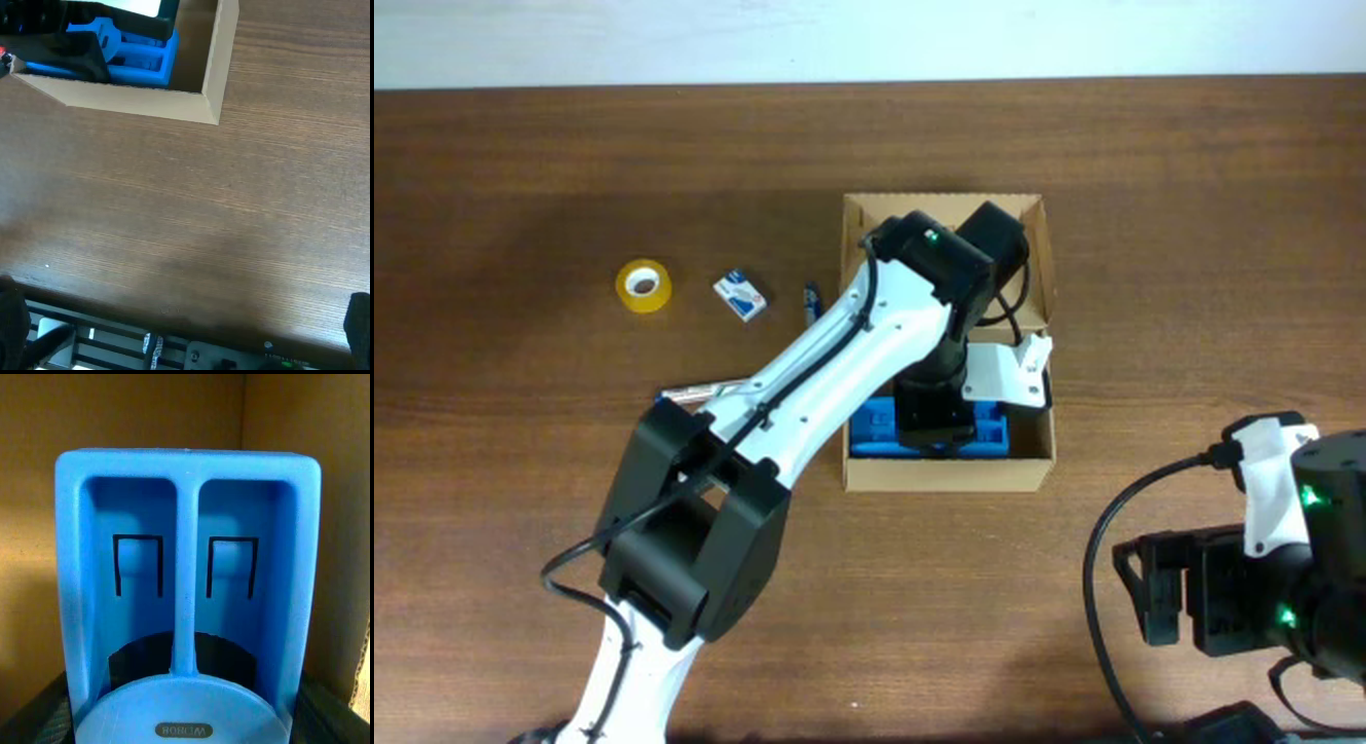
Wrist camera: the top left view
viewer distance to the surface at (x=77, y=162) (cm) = 41.0
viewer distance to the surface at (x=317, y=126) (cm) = 35.3
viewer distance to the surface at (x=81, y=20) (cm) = 23.6
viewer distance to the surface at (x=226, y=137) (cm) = 37.3
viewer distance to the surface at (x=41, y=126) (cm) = 42.4
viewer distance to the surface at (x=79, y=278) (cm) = 40.3
